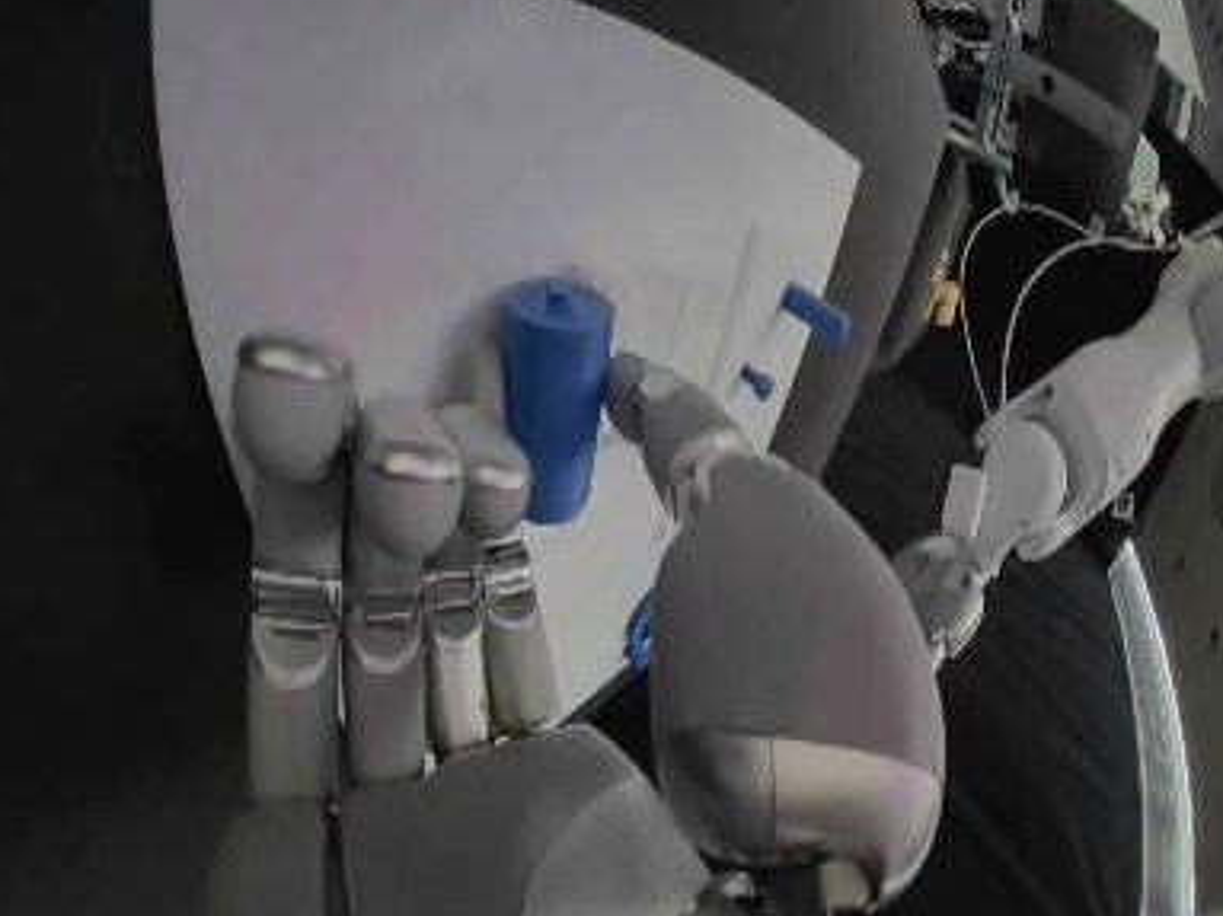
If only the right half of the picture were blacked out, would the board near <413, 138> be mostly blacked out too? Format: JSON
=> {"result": "no"}
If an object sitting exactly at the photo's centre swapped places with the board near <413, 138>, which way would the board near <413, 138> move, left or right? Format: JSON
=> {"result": "right"}
